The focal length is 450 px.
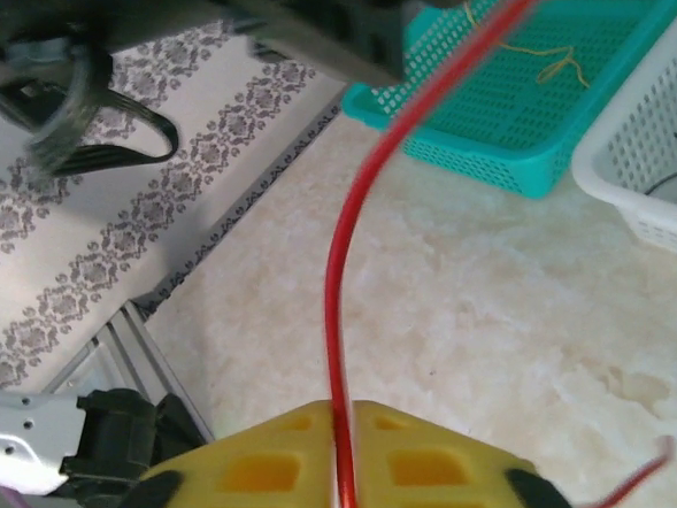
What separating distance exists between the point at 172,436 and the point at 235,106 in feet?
1.506

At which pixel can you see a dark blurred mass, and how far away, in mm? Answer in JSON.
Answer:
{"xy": [320, 17], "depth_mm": 74}

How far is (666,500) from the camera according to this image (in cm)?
28.5

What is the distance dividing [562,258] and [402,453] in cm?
38.7

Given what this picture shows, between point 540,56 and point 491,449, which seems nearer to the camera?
point 491,449

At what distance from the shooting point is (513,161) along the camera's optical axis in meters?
0.355

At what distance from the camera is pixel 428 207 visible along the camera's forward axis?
0.512 meters

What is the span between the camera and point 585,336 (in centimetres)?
36.0

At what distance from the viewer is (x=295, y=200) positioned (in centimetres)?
63.3

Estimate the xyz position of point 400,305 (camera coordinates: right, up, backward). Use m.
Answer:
(0.063, -0.052, -0.459)

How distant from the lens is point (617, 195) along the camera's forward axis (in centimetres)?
29.9

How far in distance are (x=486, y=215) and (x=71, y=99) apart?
1.417ft

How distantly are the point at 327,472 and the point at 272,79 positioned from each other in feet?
2.306

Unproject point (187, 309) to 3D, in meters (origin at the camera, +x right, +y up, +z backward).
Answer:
(-0.203, -0.075, -0.612)

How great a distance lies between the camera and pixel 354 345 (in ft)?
1.504

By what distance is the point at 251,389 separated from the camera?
490 millimetres

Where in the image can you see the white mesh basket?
(653, 167)

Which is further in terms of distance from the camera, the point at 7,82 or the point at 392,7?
the point at 7,82

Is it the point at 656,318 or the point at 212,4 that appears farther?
the point at 656,318
